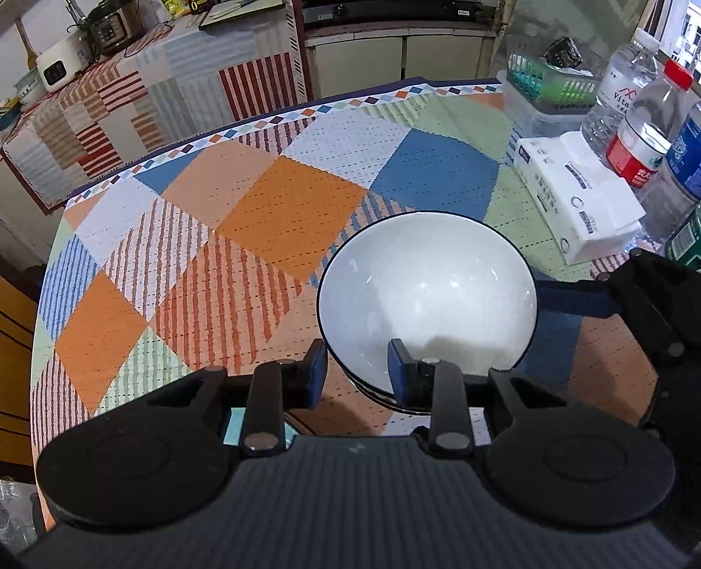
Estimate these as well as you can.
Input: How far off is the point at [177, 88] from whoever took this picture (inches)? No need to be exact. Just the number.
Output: 35
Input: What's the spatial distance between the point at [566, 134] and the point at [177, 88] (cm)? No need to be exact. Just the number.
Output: 114
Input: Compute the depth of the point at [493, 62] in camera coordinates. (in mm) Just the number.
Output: 1009
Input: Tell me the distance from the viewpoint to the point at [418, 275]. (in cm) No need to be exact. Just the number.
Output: 19
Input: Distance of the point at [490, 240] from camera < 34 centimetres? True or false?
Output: true
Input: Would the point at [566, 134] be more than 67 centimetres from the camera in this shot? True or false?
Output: false
